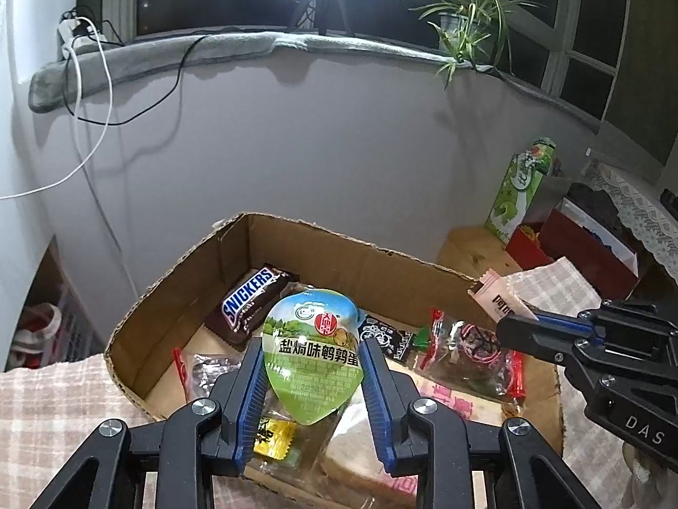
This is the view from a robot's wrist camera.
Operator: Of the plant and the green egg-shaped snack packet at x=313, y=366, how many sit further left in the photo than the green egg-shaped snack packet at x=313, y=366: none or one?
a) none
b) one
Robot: a
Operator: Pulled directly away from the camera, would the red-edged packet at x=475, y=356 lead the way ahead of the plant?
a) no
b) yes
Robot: a
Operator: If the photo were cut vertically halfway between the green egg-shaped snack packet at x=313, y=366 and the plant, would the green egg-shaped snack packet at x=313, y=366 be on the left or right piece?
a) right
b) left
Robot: b
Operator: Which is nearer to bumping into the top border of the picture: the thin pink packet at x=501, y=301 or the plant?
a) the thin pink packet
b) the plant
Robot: b
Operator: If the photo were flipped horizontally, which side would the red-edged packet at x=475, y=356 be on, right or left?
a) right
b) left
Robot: b
